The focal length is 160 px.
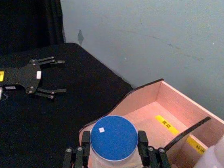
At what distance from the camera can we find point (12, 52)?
82.7 cm

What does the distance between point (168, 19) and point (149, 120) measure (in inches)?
8.85

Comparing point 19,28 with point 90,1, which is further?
point 19,28

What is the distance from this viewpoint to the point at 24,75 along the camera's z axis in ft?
1.04

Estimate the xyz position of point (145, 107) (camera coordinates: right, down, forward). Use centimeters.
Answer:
(6.9, 5.0, 33.4)

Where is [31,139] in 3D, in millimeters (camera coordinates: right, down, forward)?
(-184, 127, 353)

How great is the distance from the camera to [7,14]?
0.74m

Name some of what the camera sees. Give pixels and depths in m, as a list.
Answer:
- round blue lid (113, 138): 0.151 m
- thin dark divider (189, 129): 0.232 m

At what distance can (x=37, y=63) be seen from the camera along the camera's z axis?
0.34m

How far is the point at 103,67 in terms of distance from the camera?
0.63 m

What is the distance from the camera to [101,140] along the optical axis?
14.9 centimetres

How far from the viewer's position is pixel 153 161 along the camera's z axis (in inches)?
4.99

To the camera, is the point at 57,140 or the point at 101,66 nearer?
the point at 57,140

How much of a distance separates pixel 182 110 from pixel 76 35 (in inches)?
26.08

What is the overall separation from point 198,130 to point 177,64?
173mm

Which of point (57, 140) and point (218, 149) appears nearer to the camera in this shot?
point (218, 149)

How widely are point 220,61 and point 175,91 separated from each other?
9.7cm

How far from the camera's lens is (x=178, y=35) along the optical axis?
0.35m
